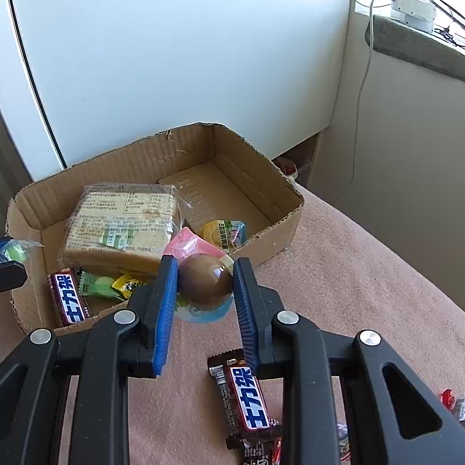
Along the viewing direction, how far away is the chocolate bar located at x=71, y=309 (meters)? ~0.20 meters
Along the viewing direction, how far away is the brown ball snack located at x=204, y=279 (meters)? ~0.12 meters
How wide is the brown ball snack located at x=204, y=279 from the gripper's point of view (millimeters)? ~25 millimeters
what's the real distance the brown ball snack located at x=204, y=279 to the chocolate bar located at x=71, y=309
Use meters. ~0.15 meters
